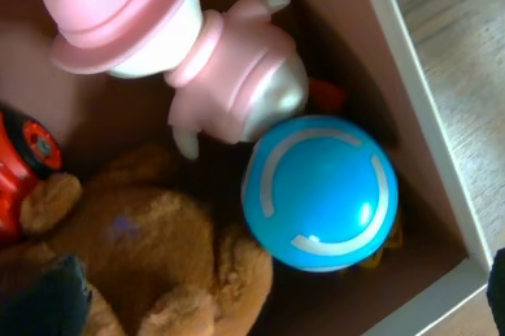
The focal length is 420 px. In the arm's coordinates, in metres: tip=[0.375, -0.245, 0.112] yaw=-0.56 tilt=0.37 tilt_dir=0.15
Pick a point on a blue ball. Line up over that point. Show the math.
Blue ball: pixel (321, 182)
Going straight down, the gripper lands at: (243, 184)
Error right in the image: about 0.023 m
Error up in the image: about 0.004 m
Image right, in the arm's axes = (cos(yaw), sin(yaw)) = (cos(-0.56), sin(-0.56)) = (0.847, -0.531)
Image up, in the arm's axes = (-sin(yaw), cos(yaw)) = (0.531, 0.847)
Move = error right * image right + error up * image up = 0.023 * (0.847, -0.531) + 0.004 * (0.531, 0.847) = (0.022, -0.009) m
New position = tip + move = (0.375, -0.245) + (0.022, -0.009) = (0.397, -0.254) m
Length of the move = sqrt(0.022^2 + (-0.009)^2) = 0.024 m
Lined up to begin with (within 0.02 m)? 0.024 >= 0.02, so no
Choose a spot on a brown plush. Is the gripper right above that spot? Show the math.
Brown plush: pixel (177, 273)
Going straight down, the gripper lands at: (243, 184)
Error right in the image: about -0.024 m
Error up in the image: about -0.026 m
Image right, in the arm's axes = (cos(yaw), sin(yaw)) = (cos(-0.56), sin(-0.56)) = (0.847, -0.531)
Image up, in the arm's axes = (-sin(yaw), cos(yaw)) = (0.531, 0.847)
Move = error right * image right + error up * image up = -0.024 * (0.847, -0.531) + (-0.026) * (0.531, 0.847) = (-0.034, -0.009) m
New position = tip + move = (0.375, -0.245) + (-0.034, -0.009) = (0.341, -0.254) m
Length of the move = sqrt((-0.034)^2 + (-0.009)^2) = 0.035 m
Lined up (within 0.02 m)? 0.035 >= 0.02, so no
